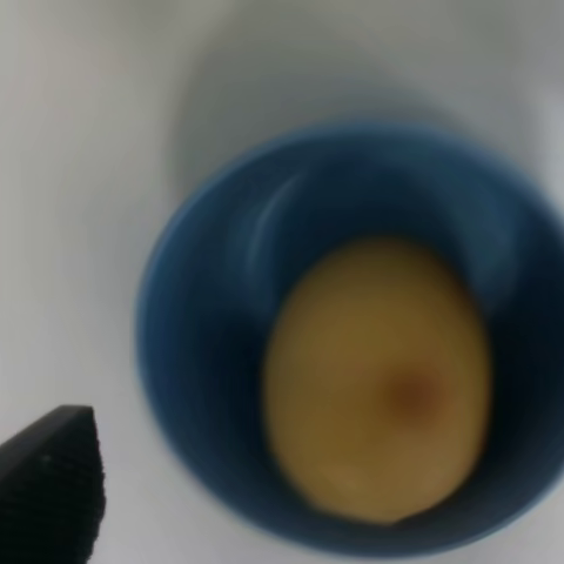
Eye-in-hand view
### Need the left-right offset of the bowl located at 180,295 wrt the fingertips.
Roughly 1.9 inches to the left.

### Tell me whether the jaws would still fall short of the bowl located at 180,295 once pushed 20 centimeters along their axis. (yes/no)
No.

